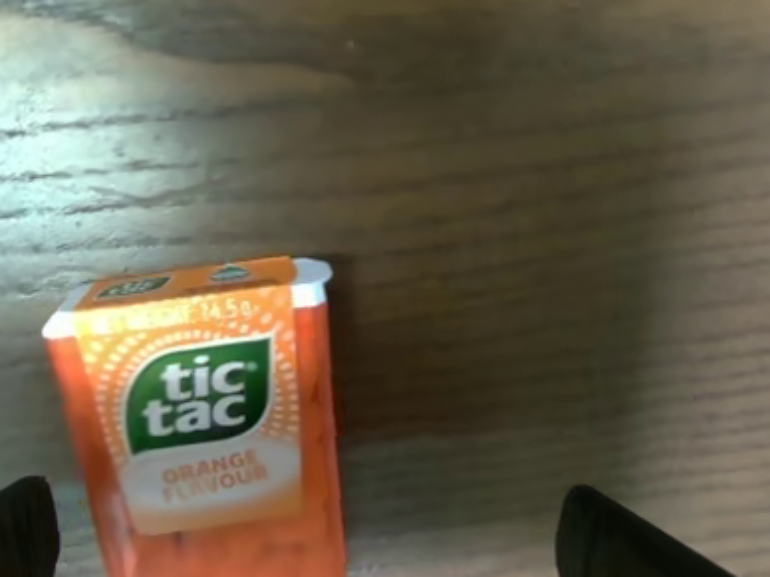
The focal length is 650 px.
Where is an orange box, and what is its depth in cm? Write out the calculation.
Position in the image: (191, 347)
Endpoints: (82, 463), (333, 448)
Size in pixels = √((333 - 82)² + (463 - 448)²) = 251 px
Physical size ≈ 3.5 cm
Distance = focal length · physical size / size in pixels = 650 · 3.5 / 251 = 9.1 cm
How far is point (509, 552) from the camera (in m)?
0.120
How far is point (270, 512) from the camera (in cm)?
9.2
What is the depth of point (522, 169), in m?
0.101
